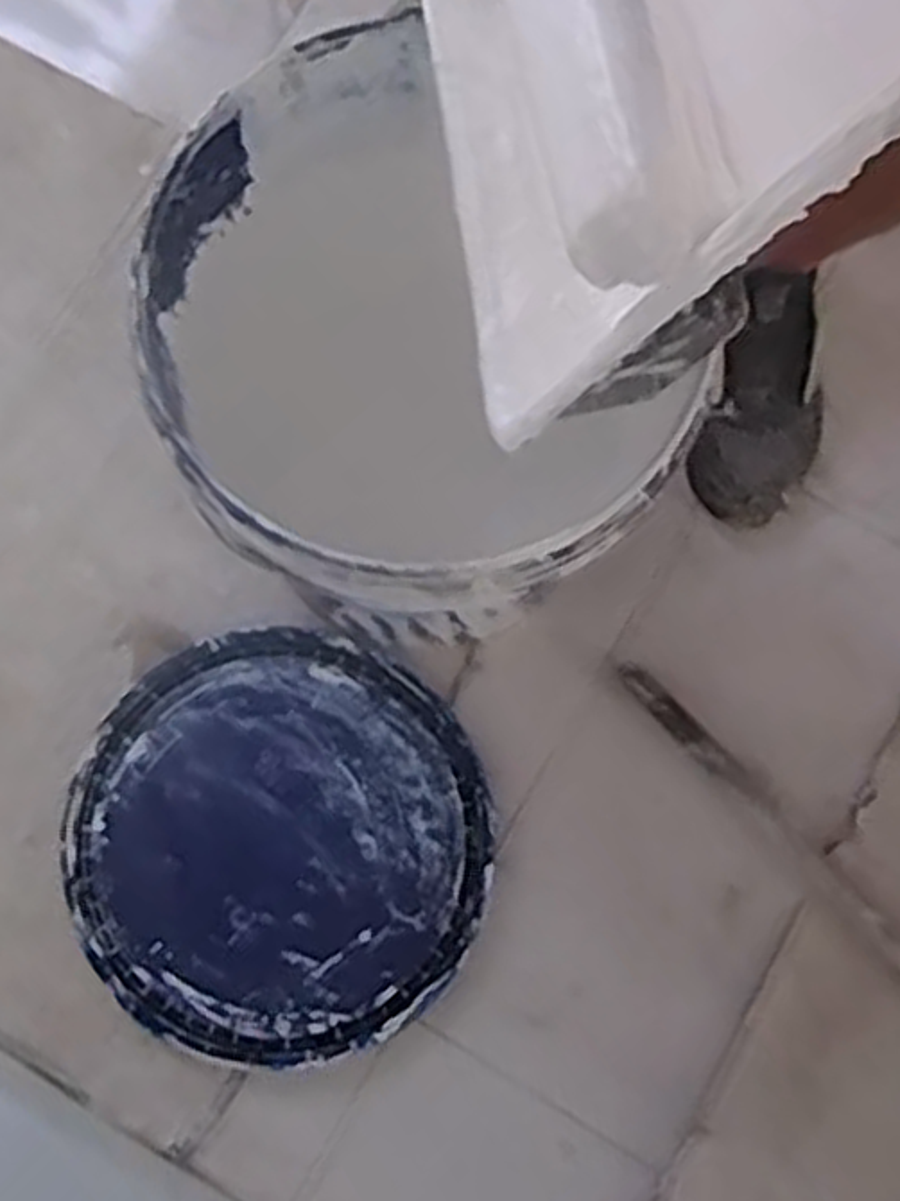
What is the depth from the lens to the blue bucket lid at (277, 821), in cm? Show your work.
Edge pixels: (277, 625), (277, 1068)
Physical span parallel to the image plane ≈ 33.1 cm
Span in the image = 1068 - 625 = 443 px
Focal length ≈ 1270 px
Depth = focal length · physical span / span in the image = 1270 · 33.1 / 443 = 94.9 cm
